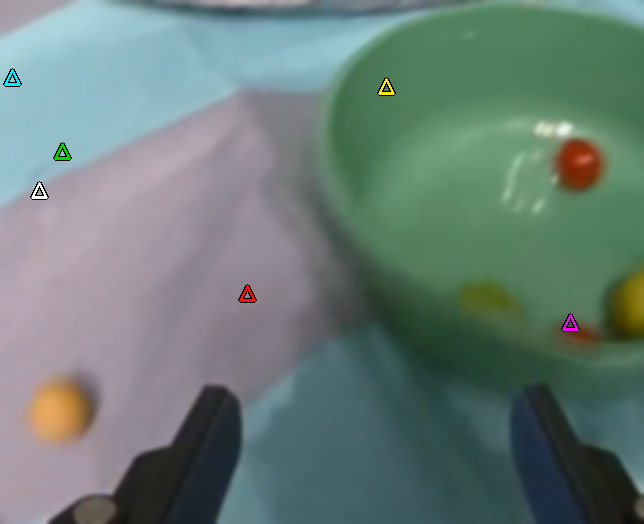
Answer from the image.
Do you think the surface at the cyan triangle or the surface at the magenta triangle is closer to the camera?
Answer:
The surface at the magenta triangle.
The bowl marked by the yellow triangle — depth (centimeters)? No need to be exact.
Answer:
26cm.
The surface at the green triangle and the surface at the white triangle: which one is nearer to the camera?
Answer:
The surface at the white triangle.
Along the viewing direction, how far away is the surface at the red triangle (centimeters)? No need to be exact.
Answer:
24cm.
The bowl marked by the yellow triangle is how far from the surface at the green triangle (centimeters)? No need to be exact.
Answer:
21cm.
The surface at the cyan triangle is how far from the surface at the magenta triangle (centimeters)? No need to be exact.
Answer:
44cm.
